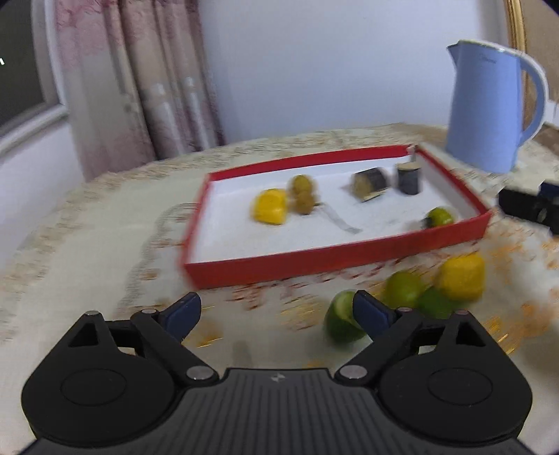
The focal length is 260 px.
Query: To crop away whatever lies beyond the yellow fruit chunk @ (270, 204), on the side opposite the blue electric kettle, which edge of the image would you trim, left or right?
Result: Left.
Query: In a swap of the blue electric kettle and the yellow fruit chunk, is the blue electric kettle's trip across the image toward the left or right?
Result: Left.
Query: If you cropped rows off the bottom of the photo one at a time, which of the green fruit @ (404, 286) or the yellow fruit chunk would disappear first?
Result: The green fruit.
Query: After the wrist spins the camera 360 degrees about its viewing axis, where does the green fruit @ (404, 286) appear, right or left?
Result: Right.
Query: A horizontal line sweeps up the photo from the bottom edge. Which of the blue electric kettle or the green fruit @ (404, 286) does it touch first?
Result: The green fruit.
